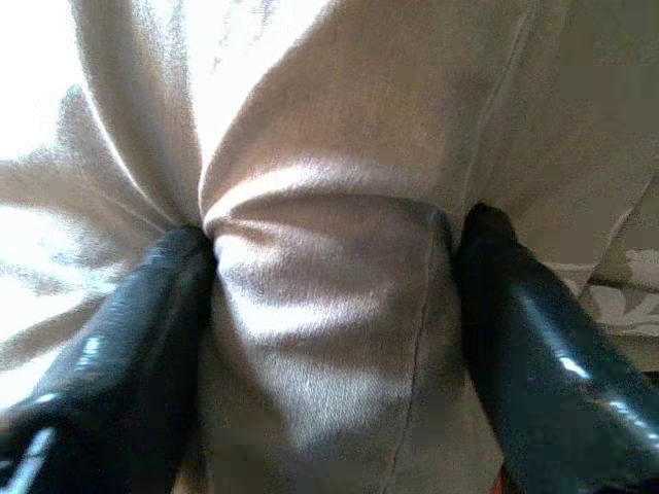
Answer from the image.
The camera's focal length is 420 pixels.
1. Distance from pixel (248, 237) to pixel (302, 195) in mm? No need to be exact.
13 mm
2. Distance from pixel (259, 231) to pixel (144, 78) in mm? No need to be exact.
38 mm
3. Distance from pixel (115, 228) to pixel (104, 353) in mm? No need to be exact.
46 mm
4. Estimate how far from the lens pixel (105, 62) is. Measure in mm. No need to be exact.
77 mm
5. Could you estimate how far pixel (302, 195) is from the camera in mm? No need to be exact.
67 mm
6. Quick one: depth of pixel (259, 231) in mm? No need to be exact.
71 mm
